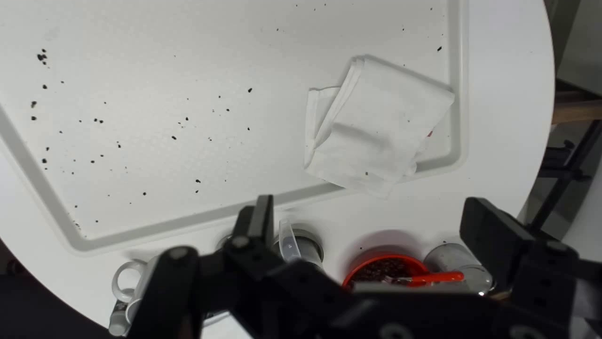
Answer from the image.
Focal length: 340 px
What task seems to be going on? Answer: Wiping dark crumbs off a tray
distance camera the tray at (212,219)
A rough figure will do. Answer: 56 cm
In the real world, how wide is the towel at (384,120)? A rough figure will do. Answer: 19 cm
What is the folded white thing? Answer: A cloth or napkin
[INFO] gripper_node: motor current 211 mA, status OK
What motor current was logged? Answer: The logged motor current was 211 mA.
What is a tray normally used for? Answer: A tray is normally used for carrying or holding items such as food and dishes.
